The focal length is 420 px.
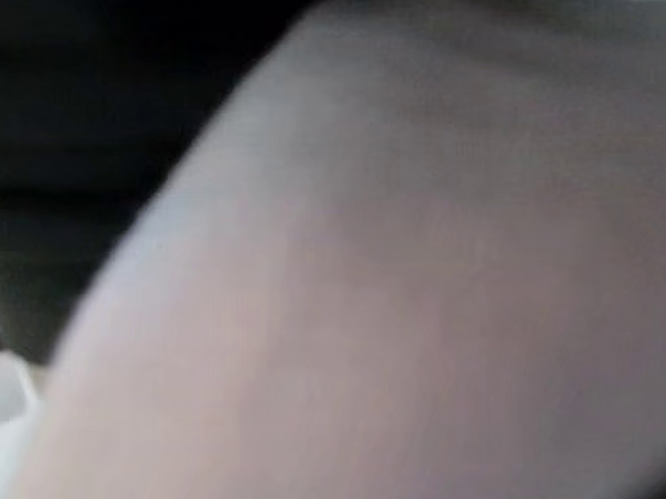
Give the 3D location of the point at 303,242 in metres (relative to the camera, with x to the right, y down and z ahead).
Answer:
(-0.005, -0.001, 0.067)

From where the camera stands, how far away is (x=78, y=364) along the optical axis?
5.6 cm

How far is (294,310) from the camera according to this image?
6.4 centimetres

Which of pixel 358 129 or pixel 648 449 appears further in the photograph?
pixel 358 129

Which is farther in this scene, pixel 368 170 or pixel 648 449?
pixel 368 170

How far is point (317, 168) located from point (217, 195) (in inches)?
0.72

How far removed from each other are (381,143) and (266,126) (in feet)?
0.069

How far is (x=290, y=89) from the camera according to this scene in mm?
81

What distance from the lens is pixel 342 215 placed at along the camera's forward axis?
68 mm

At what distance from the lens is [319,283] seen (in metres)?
0.065

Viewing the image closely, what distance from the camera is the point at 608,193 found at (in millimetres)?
69

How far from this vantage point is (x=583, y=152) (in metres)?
0.073

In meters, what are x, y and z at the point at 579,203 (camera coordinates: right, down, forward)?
(0.040, -0.007, 0.068)

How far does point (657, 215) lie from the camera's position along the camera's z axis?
0.067 metres

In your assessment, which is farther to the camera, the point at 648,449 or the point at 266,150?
the point at 266,150

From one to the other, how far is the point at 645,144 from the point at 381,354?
0.057m

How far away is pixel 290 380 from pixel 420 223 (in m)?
0.032

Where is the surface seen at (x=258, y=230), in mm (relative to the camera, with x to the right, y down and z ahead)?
(-12, -3, 69)

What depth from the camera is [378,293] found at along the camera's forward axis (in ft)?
0.207

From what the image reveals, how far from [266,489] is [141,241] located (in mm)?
48

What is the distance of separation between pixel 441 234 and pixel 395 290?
1.2 cm
